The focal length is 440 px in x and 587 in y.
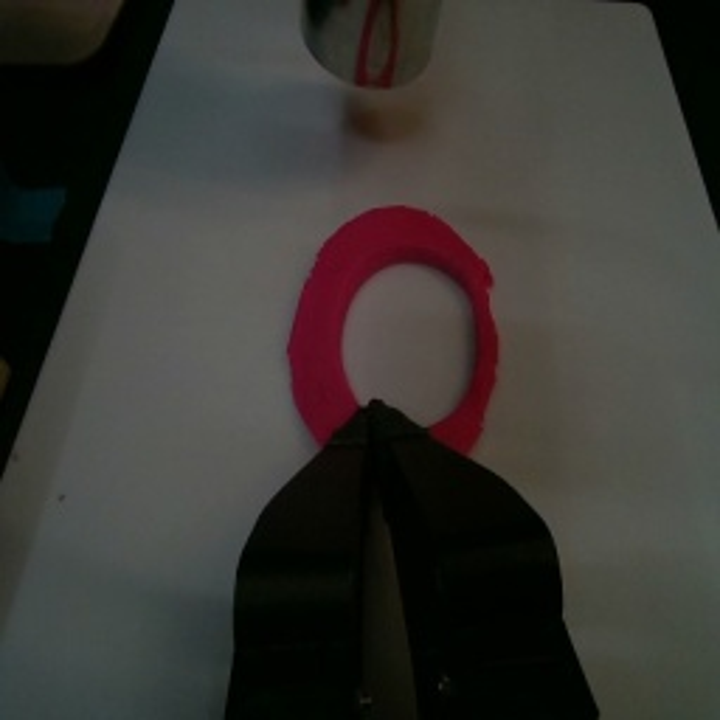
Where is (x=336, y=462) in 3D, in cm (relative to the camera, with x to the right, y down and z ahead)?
(-0.6, 1.7, 10.5)

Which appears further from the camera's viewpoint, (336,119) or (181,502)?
(336,119)

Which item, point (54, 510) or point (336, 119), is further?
point (336, 119)

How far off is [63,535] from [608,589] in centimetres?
17.5

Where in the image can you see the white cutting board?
(198,226)

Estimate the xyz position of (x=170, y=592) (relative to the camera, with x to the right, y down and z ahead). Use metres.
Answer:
(-0.059, 0.052, 0.134)

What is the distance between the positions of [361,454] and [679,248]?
165 mm

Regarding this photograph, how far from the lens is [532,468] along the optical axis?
5.95 inches

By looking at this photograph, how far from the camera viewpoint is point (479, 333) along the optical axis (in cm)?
16.3

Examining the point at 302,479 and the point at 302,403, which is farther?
the point at 302,403

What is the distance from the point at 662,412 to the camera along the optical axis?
161 mm

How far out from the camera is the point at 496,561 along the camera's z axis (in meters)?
0.07

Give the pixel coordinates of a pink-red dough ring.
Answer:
[316, 316]

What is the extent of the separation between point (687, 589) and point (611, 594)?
0.03 m

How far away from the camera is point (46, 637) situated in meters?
0.13

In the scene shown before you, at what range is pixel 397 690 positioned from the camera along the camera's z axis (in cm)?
12.0

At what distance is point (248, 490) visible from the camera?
0.14 meters

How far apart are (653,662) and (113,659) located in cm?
16.2

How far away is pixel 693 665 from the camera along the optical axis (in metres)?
0.13
